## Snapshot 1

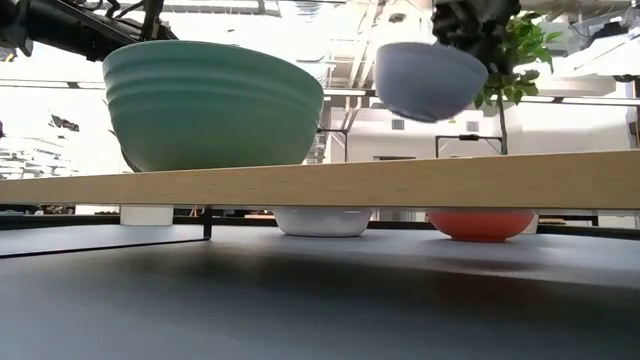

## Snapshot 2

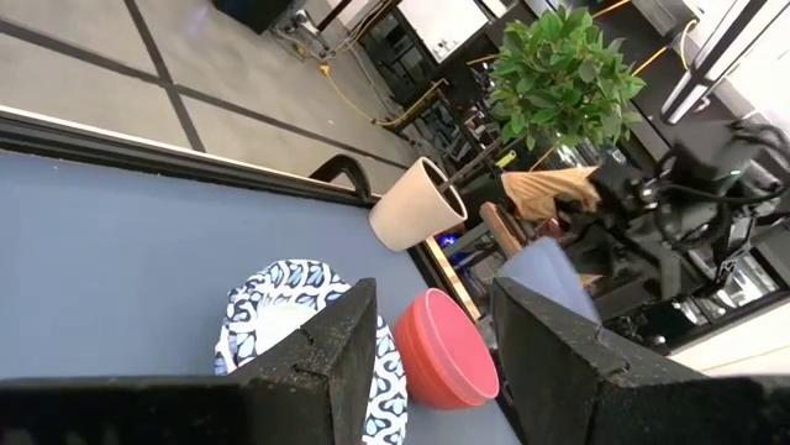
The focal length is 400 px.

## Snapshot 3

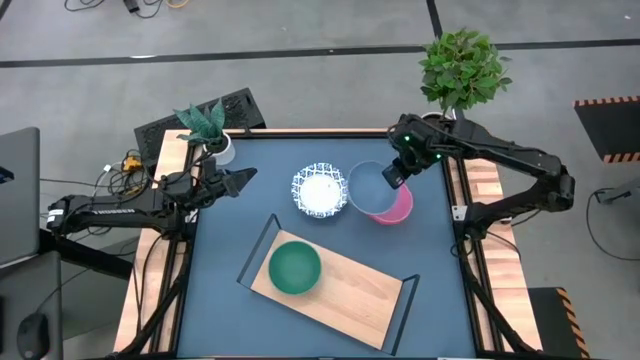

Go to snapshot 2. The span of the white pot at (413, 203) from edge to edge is 6in.
